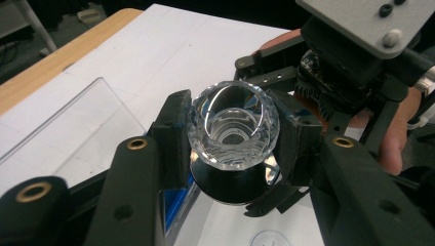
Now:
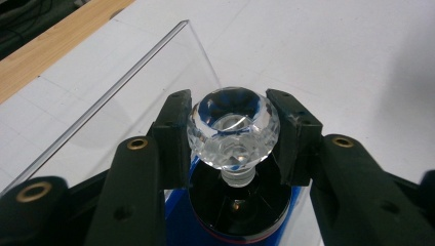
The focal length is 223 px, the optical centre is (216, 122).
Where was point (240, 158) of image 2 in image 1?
moved
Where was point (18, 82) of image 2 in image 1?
out of view
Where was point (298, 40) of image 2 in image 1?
[208, 81]
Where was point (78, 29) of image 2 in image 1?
[34, 80]
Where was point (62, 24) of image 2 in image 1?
[19, 77]
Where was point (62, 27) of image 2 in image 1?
[19, 79]
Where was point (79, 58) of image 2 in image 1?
[32, 105]
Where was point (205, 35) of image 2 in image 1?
[138, 81]
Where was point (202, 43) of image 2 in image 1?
[135, 87]
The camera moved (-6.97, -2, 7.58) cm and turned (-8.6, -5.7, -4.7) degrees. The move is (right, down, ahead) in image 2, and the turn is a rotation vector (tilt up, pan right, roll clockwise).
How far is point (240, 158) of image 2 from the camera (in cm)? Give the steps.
Match in image 1: it moved, so can't triangulate
Depth ≈ 9.1 cm
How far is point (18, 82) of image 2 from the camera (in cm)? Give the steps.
Match in image 1: out of view, so can't triangulate
Depth ≈ 27.5 cm
